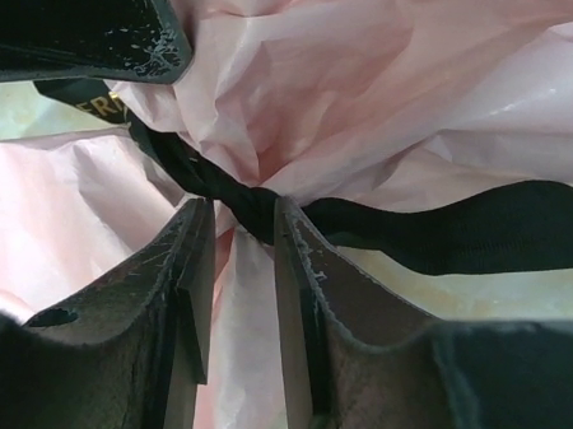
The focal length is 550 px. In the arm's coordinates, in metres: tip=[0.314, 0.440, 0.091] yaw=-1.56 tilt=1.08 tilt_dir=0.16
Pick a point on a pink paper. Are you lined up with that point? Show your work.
Pink paper: pixel (451, 50)
Where the gripper would land if lowered straight down: (243, 210)
Offset right in the picture ≈ 0.056 m
Offset up in the picture ≈ 0.039 m
Picture right, in the arm's axes = (cos(yaw), sin(yaw)) = (cos(-1.56), sin(-1.56)) = (0.011, -1.000)
Picture up, in the arm's axes = (-sin(yaw), cos(yaw)) = (1.000, 0.011)
Move = offset right × picture right + offset up × picture up = 0.056 × (0.011, -1.000) + 0.039 × (1.000, 0.011) = (0.040, -0.056) m
Goal = tip + move = (0.314, 0.440) + (0.040, -0.056) = (0.354, 0.384) m
Distance to move = √(0.040² + (-0.056)²) = 0.069 m
Lined up (within 0.02 m)? 0.069 ≥ 0.02, so no
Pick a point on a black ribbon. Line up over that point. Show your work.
Black ribbon: pixel (530, 225)
Where the gripper would land if lowered straight down: (243, 210)
Offset right in the picture ≈ 0.079 m
Offset up in the picture ≈ -0.004 m
Picture right, in the arm's axes = (cos(yaw), sin(yaw)) = (cos(-1.56), sin(-1.56)) = (0.011, -1.000)
Picture up, in the arm's axes = (-sin(yaw), cos(yaw)) = (1.000, 0.011)
Move = offset right × picture right + offset up × picture up = 0.079 × (0.011, -1.000) + (-0.004) × (1.000, 0.011) = (-0.003, -0.079) m
Goal = tip + move = (0.314, 0.440) + (-0.003, -0.079) = (0.311, 0.361) m
Distance to move = √((-0.003)² + (-0.079)²) = 0.079 m
Lined up already (within 0.02 m)? 0.079 ≥ 0.02, so no
